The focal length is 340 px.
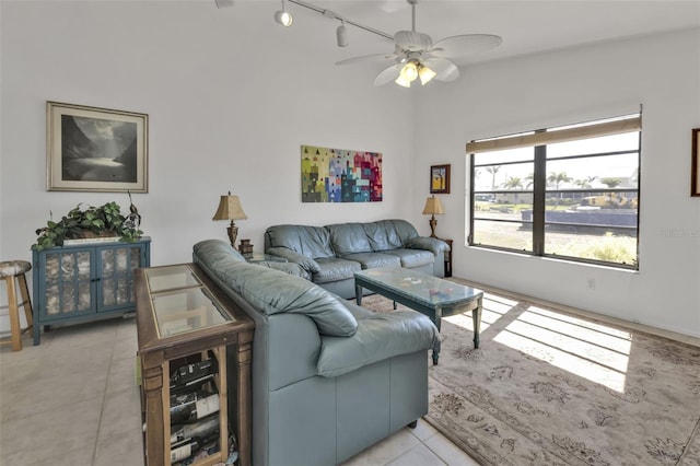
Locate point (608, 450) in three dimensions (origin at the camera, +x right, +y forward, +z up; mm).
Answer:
(1295, 1679, -1087)

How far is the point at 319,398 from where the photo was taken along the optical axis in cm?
144

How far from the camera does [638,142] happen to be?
344 cm

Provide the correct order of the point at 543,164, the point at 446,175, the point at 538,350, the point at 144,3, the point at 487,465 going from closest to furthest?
the point at 487,465 < the point at 538,350 < the point at 144,3 < the point at 543,164 < the point at 446,175

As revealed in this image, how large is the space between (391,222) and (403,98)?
2109 mm

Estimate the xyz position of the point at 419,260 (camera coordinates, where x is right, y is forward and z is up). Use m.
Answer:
(0.95, 4.59, -0.38)

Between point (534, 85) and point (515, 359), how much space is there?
331 cm

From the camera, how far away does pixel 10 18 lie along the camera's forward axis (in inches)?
115

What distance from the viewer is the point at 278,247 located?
13.4ft

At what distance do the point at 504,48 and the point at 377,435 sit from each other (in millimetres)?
4266

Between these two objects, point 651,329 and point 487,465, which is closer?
point 487,465

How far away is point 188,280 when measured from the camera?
2.06 meters

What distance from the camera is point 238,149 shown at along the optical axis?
13.4 ft

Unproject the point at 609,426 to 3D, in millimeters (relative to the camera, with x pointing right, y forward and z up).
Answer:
(1438, 1856, -1069)

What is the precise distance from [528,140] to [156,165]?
14.3ft

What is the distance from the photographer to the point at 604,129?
11.7 ft

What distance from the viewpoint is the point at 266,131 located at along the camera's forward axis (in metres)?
4.29

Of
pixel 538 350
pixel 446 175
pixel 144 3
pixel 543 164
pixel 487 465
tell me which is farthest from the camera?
pixel 446 175

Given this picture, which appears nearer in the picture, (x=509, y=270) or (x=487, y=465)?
(x=487, y=465)

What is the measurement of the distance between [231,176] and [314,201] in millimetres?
1196

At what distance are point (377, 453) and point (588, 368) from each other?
1829 mm

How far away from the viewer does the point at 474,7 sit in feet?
10.1

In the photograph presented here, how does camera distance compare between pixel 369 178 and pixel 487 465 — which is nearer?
pixel 487 465
